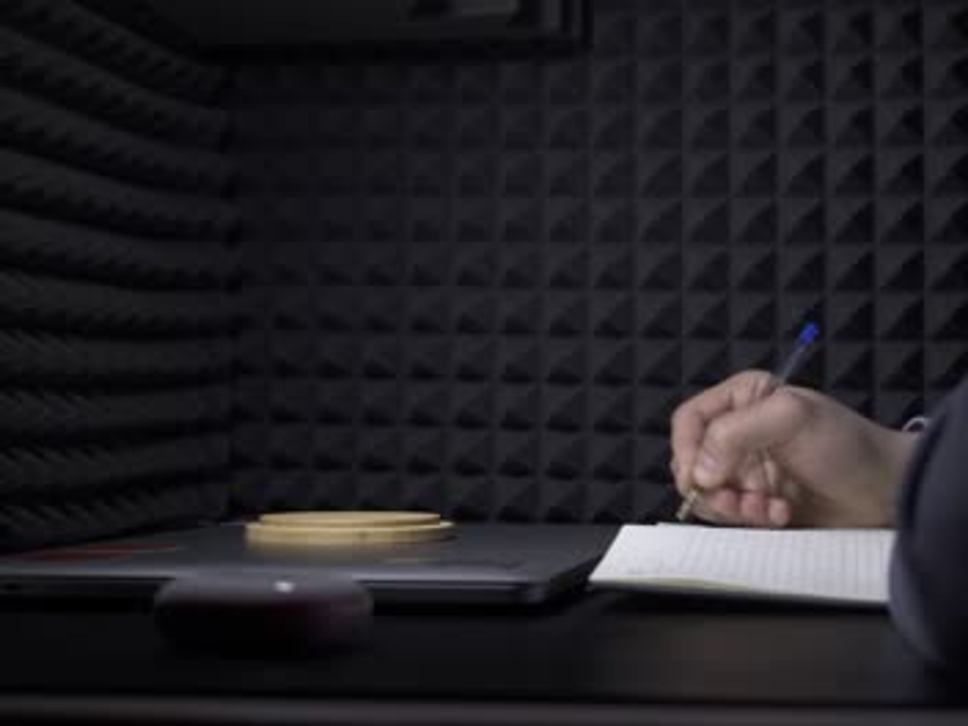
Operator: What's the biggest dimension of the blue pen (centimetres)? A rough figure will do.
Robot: ~14cm
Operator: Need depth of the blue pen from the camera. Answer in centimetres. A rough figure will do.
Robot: ~109cm
